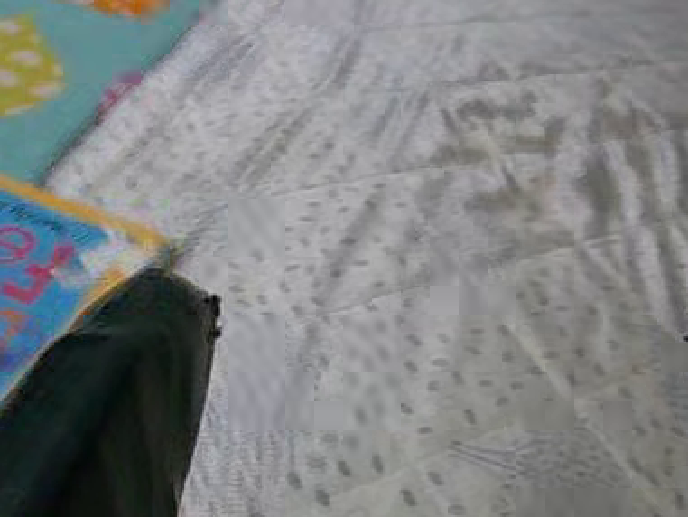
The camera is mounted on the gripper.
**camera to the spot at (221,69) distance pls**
The camera is separated from the spot at (221,69) by 54.1 centimeters.

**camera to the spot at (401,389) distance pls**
The camera is separated from the spot at (401,389) by 36.1 centimeters.

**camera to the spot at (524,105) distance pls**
The camera is separated from the spot at (524,105) by 59.0 centimeters.

